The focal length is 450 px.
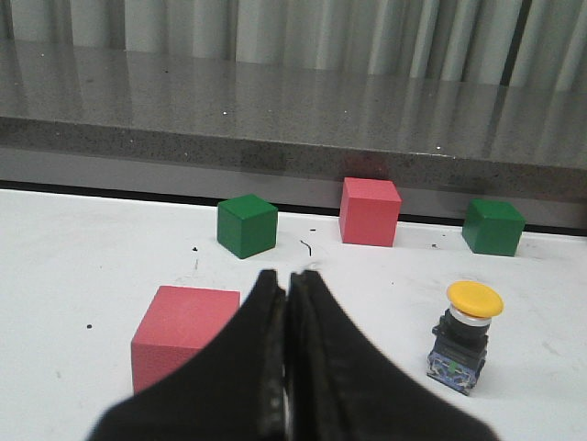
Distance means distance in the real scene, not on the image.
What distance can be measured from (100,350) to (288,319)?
28.8 centimetres

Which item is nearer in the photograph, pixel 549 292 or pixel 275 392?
pixel 275 392

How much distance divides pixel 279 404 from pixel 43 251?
47.0 centimetres

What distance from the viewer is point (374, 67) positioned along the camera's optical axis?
112.4 cm

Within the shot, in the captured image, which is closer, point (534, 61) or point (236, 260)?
point (236, 260)

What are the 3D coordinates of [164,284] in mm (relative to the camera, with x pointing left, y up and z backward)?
(122, -79, -424)

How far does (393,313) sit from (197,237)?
230mm

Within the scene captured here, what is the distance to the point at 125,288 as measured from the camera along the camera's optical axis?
41.4 centimetres

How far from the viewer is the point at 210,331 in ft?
0.935

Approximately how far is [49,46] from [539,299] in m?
1.130

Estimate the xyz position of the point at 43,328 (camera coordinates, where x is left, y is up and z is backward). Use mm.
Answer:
(198, -101, -359)

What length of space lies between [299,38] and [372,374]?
3.708ft

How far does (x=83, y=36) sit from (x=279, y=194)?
0.823m

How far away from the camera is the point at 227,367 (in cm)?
6.9

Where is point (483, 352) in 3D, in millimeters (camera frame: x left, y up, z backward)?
(-136, -109, -326)

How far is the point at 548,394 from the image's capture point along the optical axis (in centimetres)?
33.7

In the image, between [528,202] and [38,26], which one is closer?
[528,202]

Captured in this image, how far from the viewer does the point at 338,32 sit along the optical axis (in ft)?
3.598

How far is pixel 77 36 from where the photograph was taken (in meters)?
1.107

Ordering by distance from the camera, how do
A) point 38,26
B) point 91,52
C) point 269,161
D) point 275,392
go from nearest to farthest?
point 275,392, point 269,161, point 91,52, point 38,26

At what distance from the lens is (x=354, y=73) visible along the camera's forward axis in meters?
1.097

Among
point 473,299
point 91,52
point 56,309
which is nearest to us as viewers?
point 473,299

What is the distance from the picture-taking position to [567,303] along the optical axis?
450 mm
